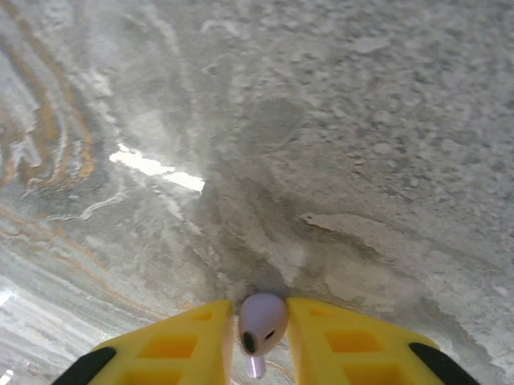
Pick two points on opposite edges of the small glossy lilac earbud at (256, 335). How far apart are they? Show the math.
Actual span ~ 1.2 cm
Opposite edges: (238, 335), (283, 335)
Span in pixels = 283 - 238 = 45 px
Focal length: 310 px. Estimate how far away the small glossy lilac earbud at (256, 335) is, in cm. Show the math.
Distance from the camera = focal length * actual span / span in pixels = 310 * 1.2 / 45 = 8.3 cm
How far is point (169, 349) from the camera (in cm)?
7.2
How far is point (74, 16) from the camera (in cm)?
6.4
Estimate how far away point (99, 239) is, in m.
0.093
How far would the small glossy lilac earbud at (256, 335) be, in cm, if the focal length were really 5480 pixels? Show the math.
Distance from the camera = focal length * actual span / span in pixels = 5480 * 1.2 / 45 = 146.1 cm
